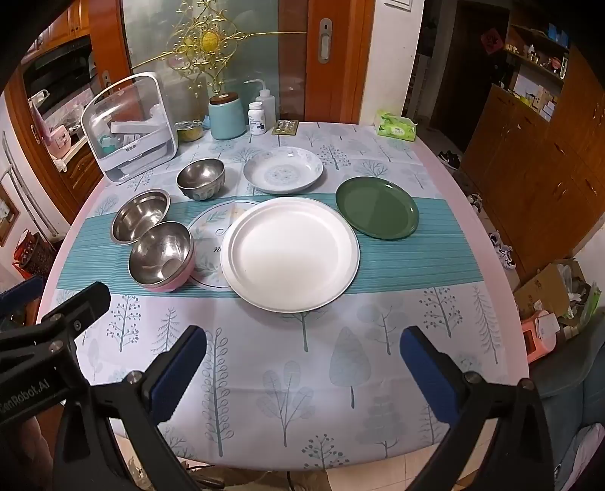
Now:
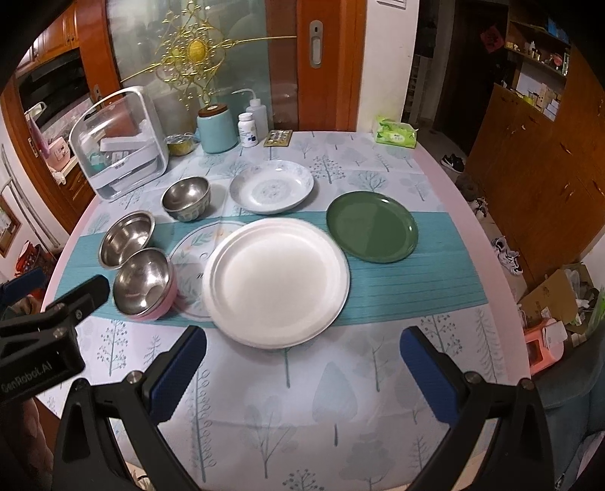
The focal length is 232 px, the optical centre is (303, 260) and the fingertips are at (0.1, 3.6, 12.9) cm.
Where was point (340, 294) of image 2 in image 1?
[351, 266]
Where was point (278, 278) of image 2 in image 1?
[293, 251]
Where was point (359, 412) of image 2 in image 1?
[373, 374]
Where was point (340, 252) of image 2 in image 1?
[349, 228]
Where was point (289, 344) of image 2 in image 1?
[305, 309]
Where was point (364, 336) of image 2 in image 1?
[374, 304]
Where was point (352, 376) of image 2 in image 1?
[365, 340]
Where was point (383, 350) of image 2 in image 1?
[392, 317]
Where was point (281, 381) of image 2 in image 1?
[299, 345]
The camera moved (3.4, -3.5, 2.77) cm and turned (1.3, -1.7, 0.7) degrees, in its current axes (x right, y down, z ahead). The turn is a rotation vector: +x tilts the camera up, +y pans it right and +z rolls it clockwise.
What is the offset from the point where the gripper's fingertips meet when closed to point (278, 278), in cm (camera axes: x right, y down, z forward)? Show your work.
In image 1: (293, 251)
Lens distortion: small
Corrected for the turn = (293, 251) rotated by (-1.3, 1.7, -0.7) degrees = (300, 256)
Shift in x = 300 - 278 = 22 px
Pixels from centre = 300 - 303 = -3 px
Depth = (focal length · move right - pixels from centre · move ahead) / shift = (232 · 3.4 - (-3) · 2.77) / 22 = (788.8 - (-8.31)) / 22 = 797.11 / 22 = 36.2 cm
Right of the camera = (x - centre x) · depth / focal length = (278 - 303) · 36.2 / 232 = -3.9 cm
Down from the camera = (y - centre y) · depth / focal length = (278 - 260) · 36.2 / 232 = 2.8 cm
From the fingertips = (right, down, depth) - fingertips = (-3.9, 2.8, 36.2) - (0.1, 3.6, 12.9) = (-4.0, -0.8, 23.3) cm
Between the fingers? no
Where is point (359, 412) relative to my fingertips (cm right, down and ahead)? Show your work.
In image 1: (373, 374)
Lens distortion: too large to triangulate
Estimated depth ≈ 24.9 cm
Right of the camera ≈ 7.3 cm
Down from the camera ≈ 19.9 cm
From the fingertips = (right, down, depth) - fingertips = (7.3, 19.9, 24.9) - (0.1, 3.6, 12.9) = (7.2, 16.3, 12.0) cm
Between the fingers? no
